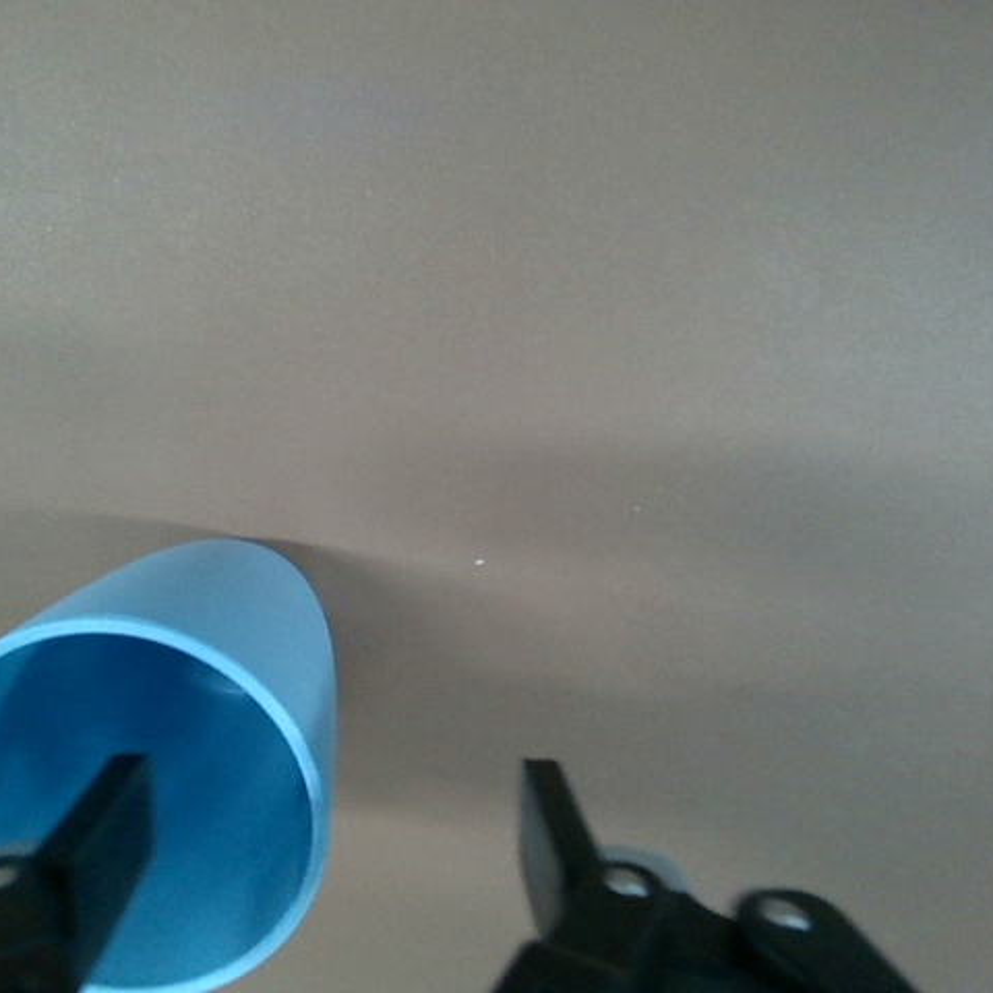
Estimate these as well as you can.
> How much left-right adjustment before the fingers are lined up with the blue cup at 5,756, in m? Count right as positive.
-0.073
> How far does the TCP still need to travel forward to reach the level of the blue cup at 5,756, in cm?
0.8
